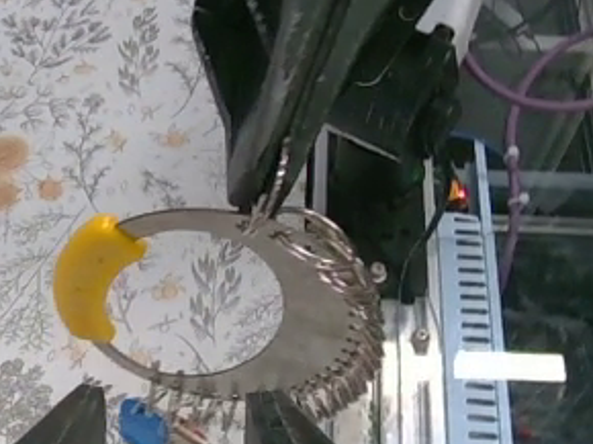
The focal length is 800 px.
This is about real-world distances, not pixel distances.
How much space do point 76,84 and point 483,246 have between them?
35.5 centimetres

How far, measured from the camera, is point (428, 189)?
61.9 centimetres

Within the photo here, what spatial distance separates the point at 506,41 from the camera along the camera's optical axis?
72.3 cm

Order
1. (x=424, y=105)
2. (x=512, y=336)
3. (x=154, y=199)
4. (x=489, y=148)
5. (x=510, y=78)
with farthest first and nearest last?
(x=510, y=78), (x=489, y=148), (x=154, y=199), (x=512, y=336), (x=424, y=105)

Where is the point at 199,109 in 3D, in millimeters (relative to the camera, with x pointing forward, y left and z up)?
(659, 81, 91)

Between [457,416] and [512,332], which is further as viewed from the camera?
[512,332]

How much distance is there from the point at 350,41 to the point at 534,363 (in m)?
0.41

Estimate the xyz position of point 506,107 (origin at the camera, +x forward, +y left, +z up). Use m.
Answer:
(0.672, -0.164, 0.089)

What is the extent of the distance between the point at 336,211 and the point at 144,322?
161mm

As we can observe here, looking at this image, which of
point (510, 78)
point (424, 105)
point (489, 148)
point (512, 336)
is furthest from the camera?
point (510, 78)

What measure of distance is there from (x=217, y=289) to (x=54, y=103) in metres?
0.23

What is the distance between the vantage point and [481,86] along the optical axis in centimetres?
68.4

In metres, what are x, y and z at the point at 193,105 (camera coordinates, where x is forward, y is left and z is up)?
(0.660, 0.086, 0.095)

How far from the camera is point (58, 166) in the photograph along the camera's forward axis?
0.62 meters

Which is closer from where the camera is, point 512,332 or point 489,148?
point 512,332

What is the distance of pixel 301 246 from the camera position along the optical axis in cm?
18.1

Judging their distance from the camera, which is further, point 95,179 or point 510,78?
point 510,78

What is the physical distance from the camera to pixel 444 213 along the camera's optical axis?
0.61 m

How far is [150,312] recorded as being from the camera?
0.55 meters

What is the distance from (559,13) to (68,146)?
1.454 ft

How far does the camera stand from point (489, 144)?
64.7 cm

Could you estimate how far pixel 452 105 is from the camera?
506 millimetres

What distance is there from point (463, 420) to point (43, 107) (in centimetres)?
41.2
